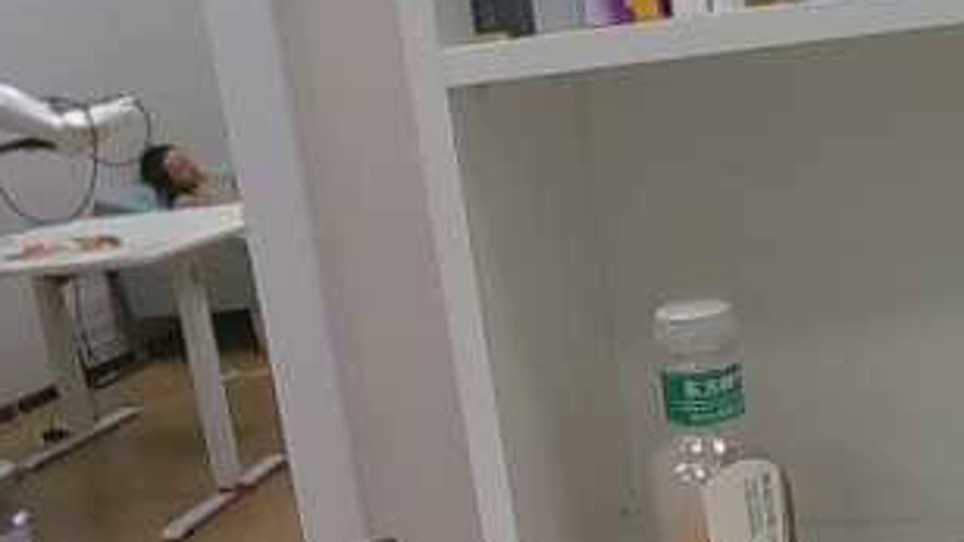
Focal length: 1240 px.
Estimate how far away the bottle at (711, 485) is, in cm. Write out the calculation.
True size ≈ 6.9 cm
Opposite edges: (648, 495), (782, 476)
Size in the image = √((782 − 648)² + (495 − 476)²) = 135 px
Depth = focal length × true size / size in the image = 1240 × 6.9 / 135 = 63.4 cm
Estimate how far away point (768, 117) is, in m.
0.787
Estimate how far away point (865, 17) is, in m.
0.522
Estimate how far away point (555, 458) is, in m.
0.693
